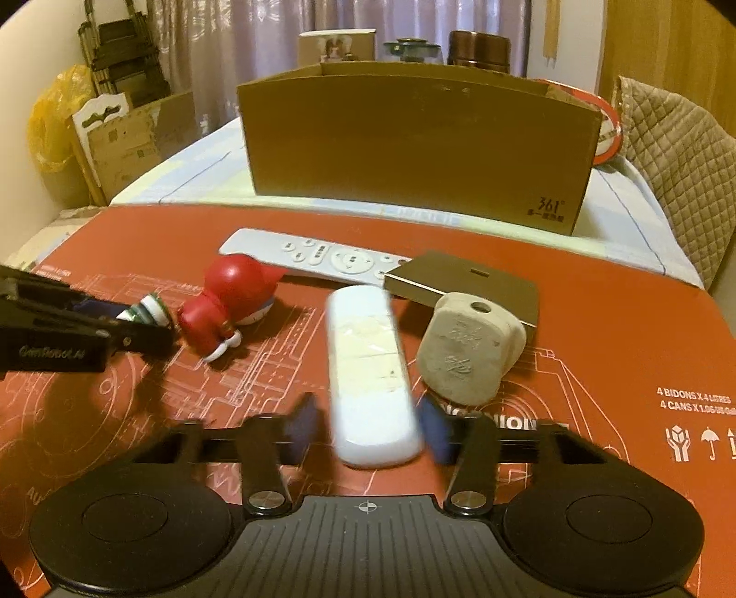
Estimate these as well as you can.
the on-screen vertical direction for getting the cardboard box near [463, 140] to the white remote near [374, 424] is down
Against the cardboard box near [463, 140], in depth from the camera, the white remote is closer.
